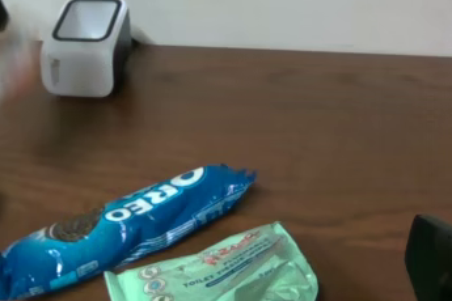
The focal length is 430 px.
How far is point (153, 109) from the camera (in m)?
0.475
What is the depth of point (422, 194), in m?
0.343
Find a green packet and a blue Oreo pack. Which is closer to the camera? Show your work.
Green packet: pixel (195, 299), depth ≈ 23.5 cm
Blue Oreo pack: pixel (91, 244), depth ≈ 27.4 cm
Comparison: 23.5 < 27.4
Closer: green packet
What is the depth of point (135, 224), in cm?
28.9
